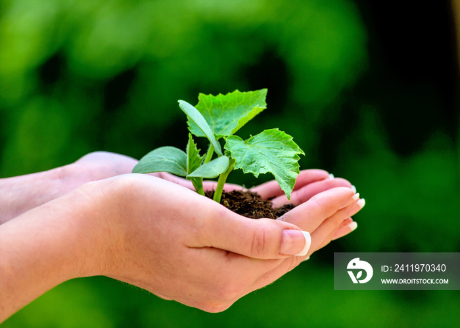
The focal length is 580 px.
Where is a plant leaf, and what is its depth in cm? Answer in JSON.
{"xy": [267, 156], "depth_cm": 34.0}
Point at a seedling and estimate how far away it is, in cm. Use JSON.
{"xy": [235, 148], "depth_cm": 34.0}
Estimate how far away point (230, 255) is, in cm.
32.5
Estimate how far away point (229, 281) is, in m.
0.326
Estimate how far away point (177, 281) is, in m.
0.328
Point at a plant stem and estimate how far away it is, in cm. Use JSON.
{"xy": [223, 181], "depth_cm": 36.7}
